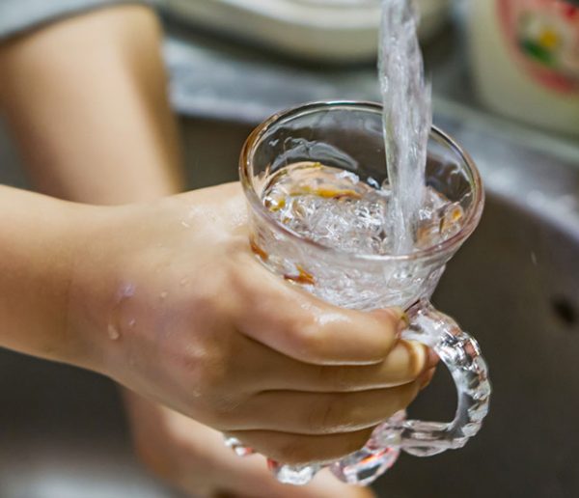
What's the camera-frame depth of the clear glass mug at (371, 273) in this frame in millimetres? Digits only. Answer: 361
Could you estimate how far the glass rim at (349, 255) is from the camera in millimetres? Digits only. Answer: 353
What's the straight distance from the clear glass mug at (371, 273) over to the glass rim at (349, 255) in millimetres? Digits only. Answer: 11
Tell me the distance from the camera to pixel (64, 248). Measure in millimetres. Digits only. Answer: 413
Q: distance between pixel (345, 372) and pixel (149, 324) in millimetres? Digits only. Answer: 56
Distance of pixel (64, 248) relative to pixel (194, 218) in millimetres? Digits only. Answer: 44
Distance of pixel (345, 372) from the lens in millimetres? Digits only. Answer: 384
